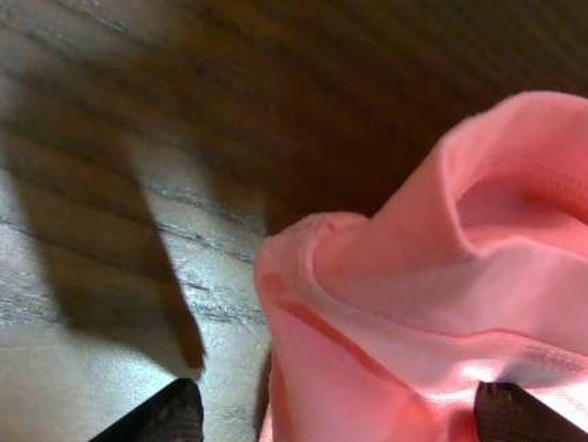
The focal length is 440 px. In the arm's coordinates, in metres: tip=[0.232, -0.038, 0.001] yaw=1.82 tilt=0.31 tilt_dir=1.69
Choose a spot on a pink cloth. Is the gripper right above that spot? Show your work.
Pink cloth: pixel (556, 269)
Spot straight below the gripper: (336, 400)
Error right in the picture ≈ 0.049 m
Error up in the picture ≈ 0.026 m
Picture right, in the arm's axes = (cos(yaw), sin(yaw)) = (cos(1.82), sin(1.82)) = (-0.247, 0.969)
Picture up, in the arm's axes = (-sin(yaw), cos(yaw)) = (-0.969, -0.247)
Move = error right × picture right + error up × picture up = 0.049 × (-0.247, 0.969) + 0.026 × (-0.969, -0.247) = (-0.037, 0.041) m
New position = tip + move = (0.232, -0.038) + (-0.037, 0.041) = (0.195, 0.003) m
Length of the move = √((-0.037)² + 0.041²) = 0.055 m
Lined up (within 0.02 m)? 0.055 ≥ 0.02, so no
